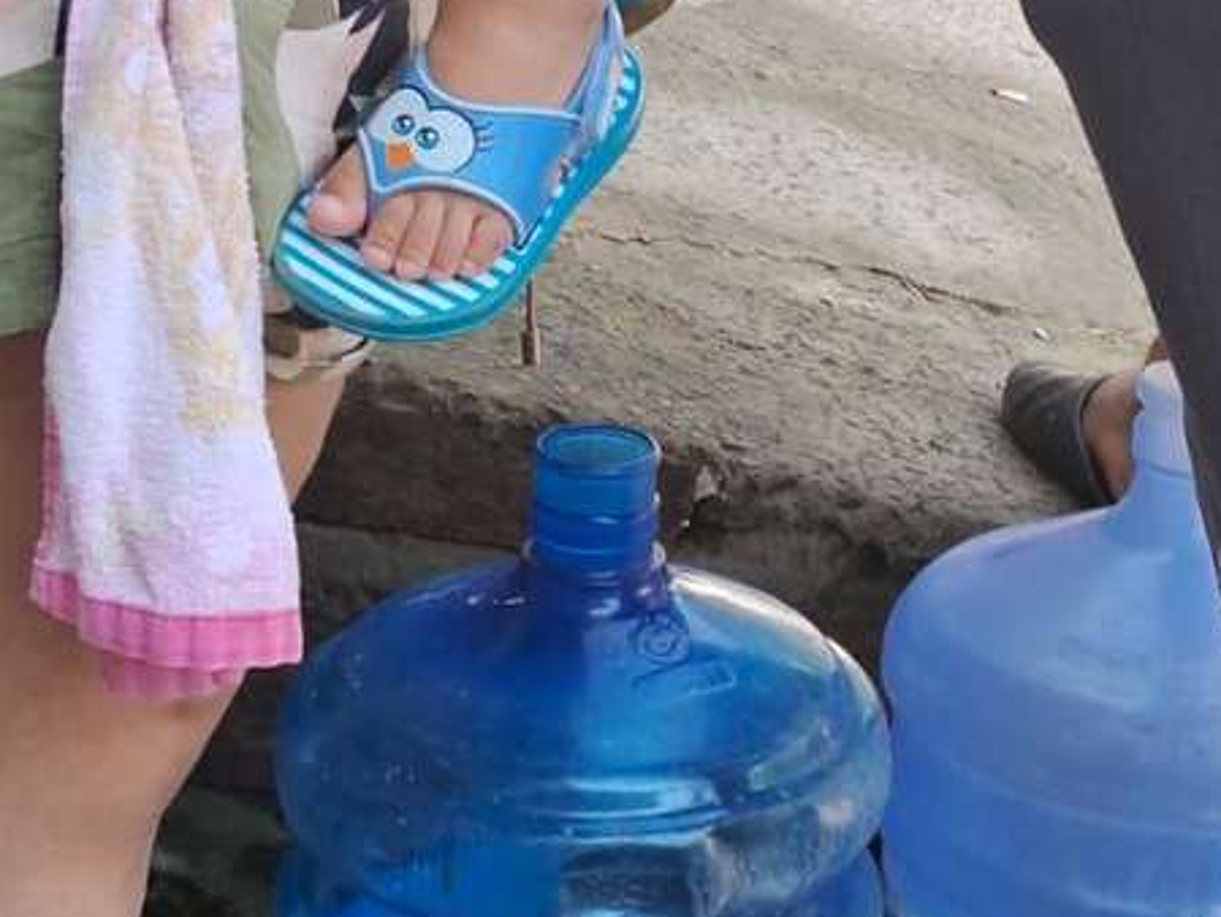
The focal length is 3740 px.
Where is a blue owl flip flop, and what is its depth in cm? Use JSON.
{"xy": [476, 169], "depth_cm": 125.4}
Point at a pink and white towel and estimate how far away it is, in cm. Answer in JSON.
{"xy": [158, 297], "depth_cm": 117.7}
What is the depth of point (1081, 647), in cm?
168.8
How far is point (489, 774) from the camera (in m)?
1.584
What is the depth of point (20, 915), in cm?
127.0
